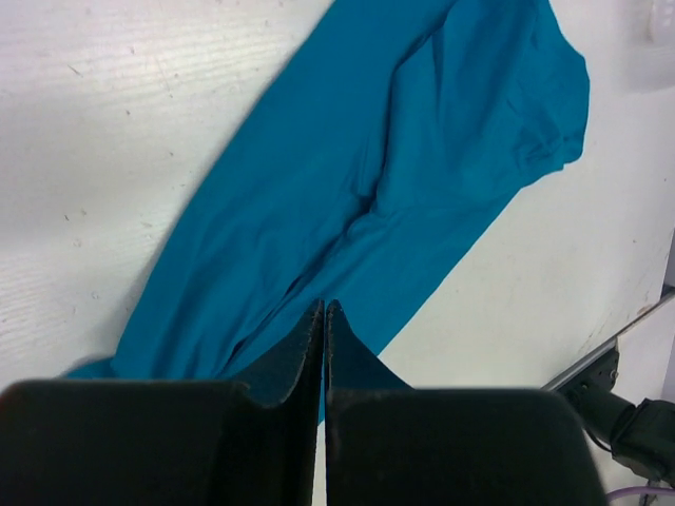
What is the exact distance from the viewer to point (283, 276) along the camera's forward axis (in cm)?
26.4

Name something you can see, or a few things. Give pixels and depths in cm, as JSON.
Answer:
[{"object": "teal-blue t-shirt", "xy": [401, 191], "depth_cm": 29.0}]

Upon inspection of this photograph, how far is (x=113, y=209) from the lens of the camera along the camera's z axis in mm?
210

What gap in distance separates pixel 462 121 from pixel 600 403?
43.8cm

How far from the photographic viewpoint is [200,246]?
0.755 ft

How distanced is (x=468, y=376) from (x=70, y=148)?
0.39 meters

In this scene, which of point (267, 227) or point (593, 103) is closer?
point (267, 227)

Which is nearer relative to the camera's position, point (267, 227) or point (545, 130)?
point (267, 227)

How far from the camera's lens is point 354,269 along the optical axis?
0.944ft

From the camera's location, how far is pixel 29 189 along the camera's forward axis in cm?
19.0

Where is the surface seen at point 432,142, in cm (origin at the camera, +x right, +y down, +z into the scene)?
(6.4, -8.3, 29.8)

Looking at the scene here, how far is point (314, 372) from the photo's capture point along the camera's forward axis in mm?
84

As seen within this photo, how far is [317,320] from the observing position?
0.399ft

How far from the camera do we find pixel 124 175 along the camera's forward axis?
209 mm

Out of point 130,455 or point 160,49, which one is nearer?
point 130,455

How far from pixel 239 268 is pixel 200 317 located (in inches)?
1.43

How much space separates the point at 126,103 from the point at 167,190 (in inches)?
1.82

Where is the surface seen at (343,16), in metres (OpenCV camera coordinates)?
(-0.001, -0.144, 0.245)
